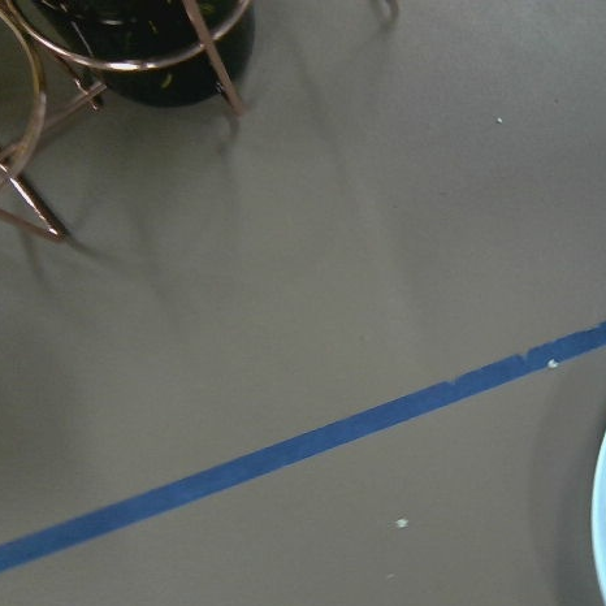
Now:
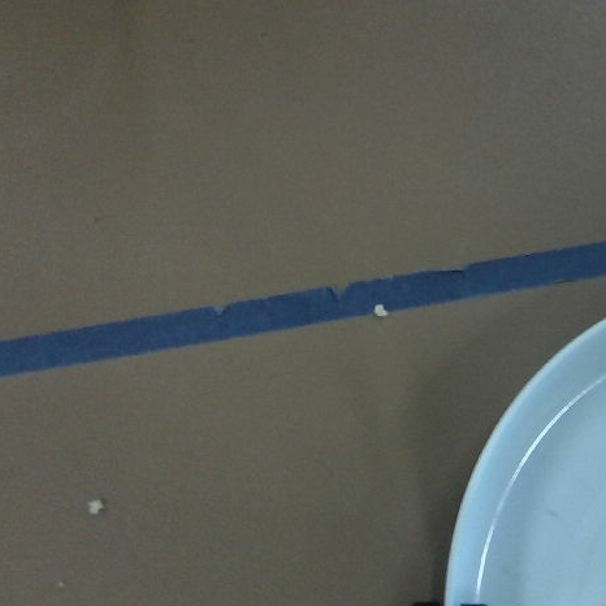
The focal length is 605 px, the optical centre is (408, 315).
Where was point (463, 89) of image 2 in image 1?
[574, 207]
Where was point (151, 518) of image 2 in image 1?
[439, 521]
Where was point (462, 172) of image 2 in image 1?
[584, 263]
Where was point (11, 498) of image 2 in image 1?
[349, 527]
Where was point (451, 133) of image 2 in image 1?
[572, 238]
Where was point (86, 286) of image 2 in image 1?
[365, 383]
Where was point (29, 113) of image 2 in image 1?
[300, 275]
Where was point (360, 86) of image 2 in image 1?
[508, 217]
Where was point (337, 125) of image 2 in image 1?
[499, 246]
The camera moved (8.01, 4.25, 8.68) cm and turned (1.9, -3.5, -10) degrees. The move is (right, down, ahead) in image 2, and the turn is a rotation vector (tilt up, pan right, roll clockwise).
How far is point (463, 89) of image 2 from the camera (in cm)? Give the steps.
Match in image 1: (574, 207)
Lens distortion: small
With the camera's turn undone = (574, 207) rotated by (-1.9, 3.5, 10) degrees = (628, 260)
Parallax in y = 260 - 89 = 171 px
Pixels from centre = 260 - 315 = -55 px
Depth = (focal length * move down - pixels from centre * move ahead) / parallax = (605 * 4.25 - (-55) * 8.68) / 171 = (2571.25 - (-477.4)) / 171 = 3048.65 / 171 = 17.8 cm
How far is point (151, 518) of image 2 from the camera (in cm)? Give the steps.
Match in image 1: (439, 521)
Lens distortion: small
With the camera's turn undone = (439, 521) rotated by (-1.9, 3.5, 10) degrees = (438, 550)
Parallax in x = 438 - 151 = 287 px
Pixels from centre = 438 - 408 = 30 px
Depth = (focal length * move right - pixels from centre * move ahead) / parallax = (605 * 8.01 - 30 * 8.68) / 287 = (4846.05 - 260.4) / 287 = 4585.65 / 287 = 16.0 cm
